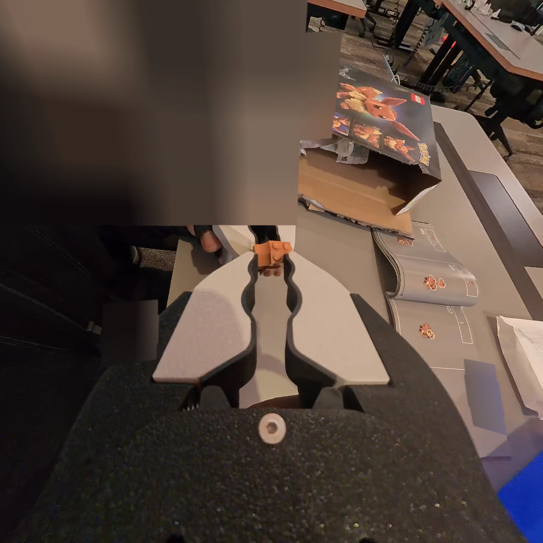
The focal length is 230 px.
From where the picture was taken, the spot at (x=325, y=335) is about 7.7 cm away.
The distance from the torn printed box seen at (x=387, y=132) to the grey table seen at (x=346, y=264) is 25.2 cm.
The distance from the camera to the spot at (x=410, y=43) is 331.2 cm.
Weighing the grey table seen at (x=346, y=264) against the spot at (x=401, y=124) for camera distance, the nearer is the grey table seen at (x=346, y=264).
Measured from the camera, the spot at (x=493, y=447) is 27.1 cm away.
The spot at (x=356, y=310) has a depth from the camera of 8.7 cm.
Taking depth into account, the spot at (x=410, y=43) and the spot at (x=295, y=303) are 504.3 cm apart.
